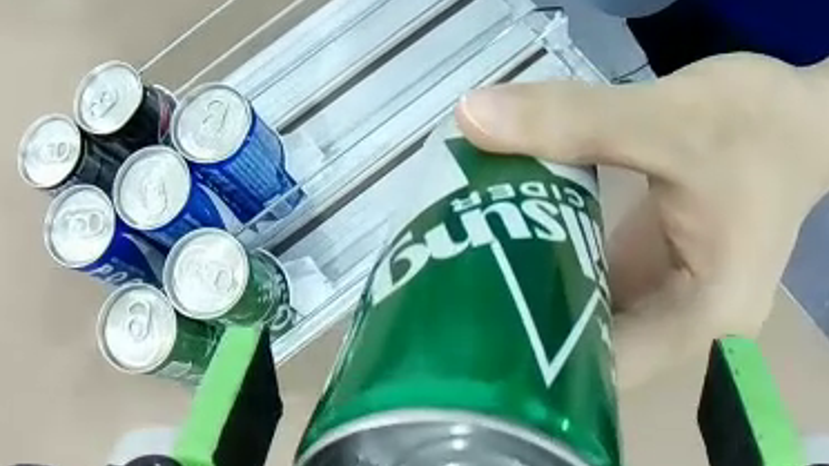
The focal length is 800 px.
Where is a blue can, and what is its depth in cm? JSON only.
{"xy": [232, 150], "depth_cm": 45.6}
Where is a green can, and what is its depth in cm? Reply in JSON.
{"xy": [444, 447], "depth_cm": 12.8}
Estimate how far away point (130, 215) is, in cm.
44.2
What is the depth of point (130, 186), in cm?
45.0
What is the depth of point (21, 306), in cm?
57.2
